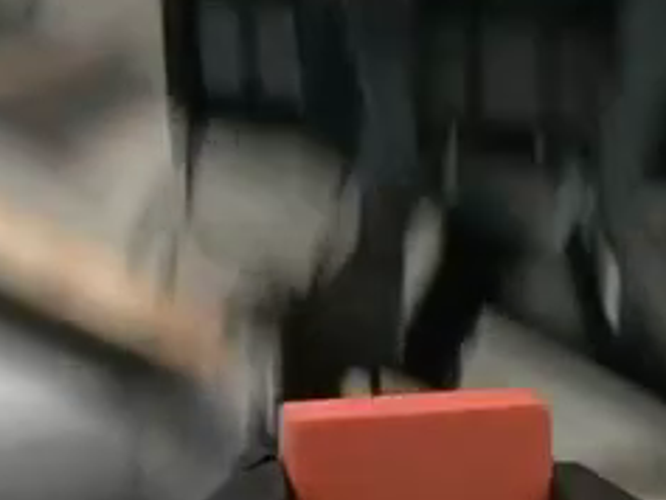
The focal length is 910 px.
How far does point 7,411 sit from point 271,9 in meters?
0.459

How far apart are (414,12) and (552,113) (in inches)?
1.65

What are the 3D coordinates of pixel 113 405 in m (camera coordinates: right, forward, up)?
(-0.159, 0.654, -0.114)

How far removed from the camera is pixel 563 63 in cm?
22.7

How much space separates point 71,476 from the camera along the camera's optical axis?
57.0 centimetres

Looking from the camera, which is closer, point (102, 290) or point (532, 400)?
point (532, 400)

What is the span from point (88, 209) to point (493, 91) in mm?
2660

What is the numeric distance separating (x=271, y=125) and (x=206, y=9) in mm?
32

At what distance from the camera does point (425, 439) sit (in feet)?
0.319

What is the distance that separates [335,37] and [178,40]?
40 millimetres

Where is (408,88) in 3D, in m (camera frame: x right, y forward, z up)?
(0.019, 0.230, 0.039)

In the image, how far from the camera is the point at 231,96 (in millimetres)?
238

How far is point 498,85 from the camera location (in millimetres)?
230

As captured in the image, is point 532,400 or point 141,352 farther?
point 141,352

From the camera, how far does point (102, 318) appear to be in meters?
0.748

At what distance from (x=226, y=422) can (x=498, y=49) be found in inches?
20.06

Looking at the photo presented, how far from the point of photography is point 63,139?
10.378 ft

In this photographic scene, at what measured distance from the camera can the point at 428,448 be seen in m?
0.097

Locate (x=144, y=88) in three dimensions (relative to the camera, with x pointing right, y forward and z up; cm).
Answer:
(-80.6, 398.0, 68.3)

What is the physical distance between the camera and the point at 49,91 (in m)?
3.483
